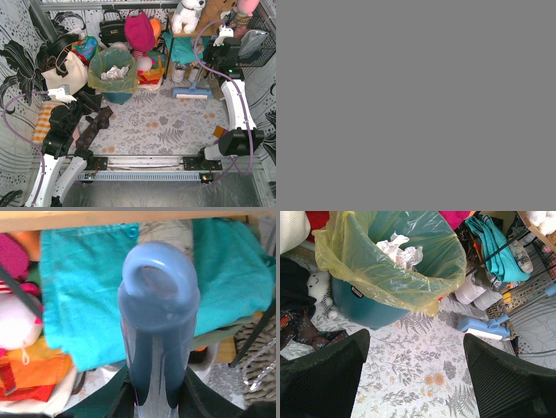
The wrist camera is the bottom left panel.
Need depth of pixel [217, 339] from the camera. (Unit: mm) Digits only. Answer: 279
How far from pixel [267, 335] is pixel [219, 320], in mm? Digits only. Answer: 224
What depth does the camera see pixel [273, 248] at, in mm? Digits only. Answer: 514
What distance separates pixel [214, 298] from the camera, in mm? Digits only. Answer: 262
How far is pixel [35, 350] to pixel [273, 248], in mm? Digits only. Answer: 528
Farther one, pixel [219, 320] or pixel [20, 277]? Answer: pixel [20, 277]
